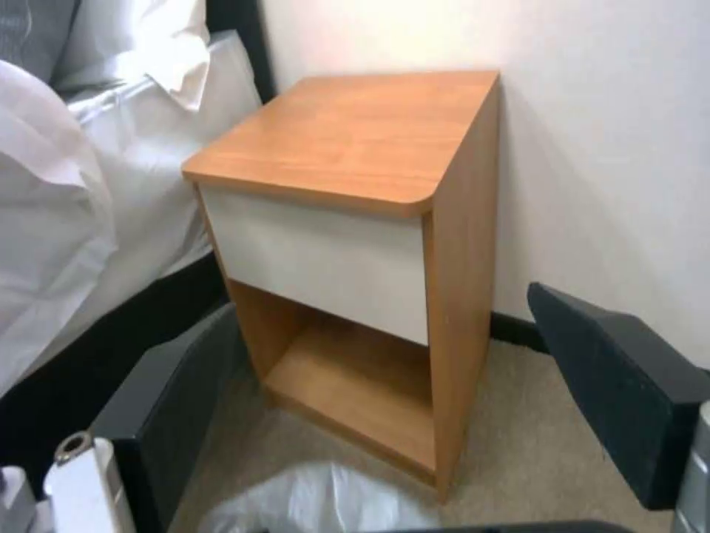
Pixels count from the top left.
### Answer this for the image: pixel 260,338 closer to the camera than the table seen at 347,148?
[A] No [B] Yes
A

